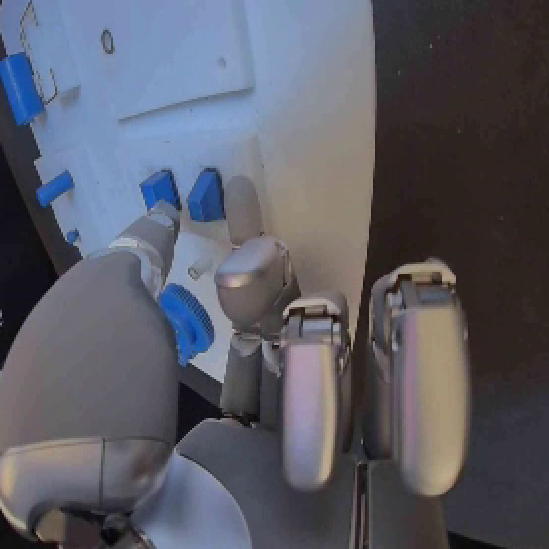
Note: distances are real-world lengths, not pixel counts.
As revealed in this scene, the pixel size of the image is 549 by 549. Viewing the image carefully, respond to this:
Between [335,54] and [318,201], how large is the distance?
0.054m

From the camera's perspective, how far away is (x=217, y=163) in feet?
0.438

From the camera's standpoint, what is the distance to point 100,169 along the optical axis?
0.648 ft

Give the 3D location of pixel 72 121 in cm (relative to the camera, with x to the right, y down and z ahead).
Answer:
(-17.8, -11.4, 18.2)

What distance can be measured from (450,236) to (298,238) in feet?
0.250

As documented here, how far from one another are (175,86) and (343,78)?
8.2 cm

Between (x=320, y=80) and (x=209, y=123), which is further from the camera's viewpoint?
(x=209, y=123)

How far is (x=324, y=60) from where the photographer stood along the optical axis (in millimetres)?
95

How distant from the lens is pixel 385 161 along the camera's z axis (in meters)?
0.107

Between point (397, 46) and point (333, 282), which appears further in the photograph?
point (333, 282)

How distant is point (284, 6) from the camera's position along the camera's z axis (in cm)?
8.9

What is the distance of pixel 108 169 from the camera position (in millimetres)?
191

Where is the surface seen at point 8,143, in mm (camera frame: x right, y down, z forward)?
(-486, -203, 317)

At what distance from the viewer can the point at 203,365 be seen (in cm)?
28.2

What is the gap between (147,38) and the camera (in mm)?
108

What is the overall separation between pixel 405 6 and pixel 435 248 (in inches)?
3.19

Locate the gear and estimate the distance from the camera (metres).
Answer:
(185, 324), 0.220 metres

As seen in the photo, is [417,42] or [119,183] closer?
[417,42]
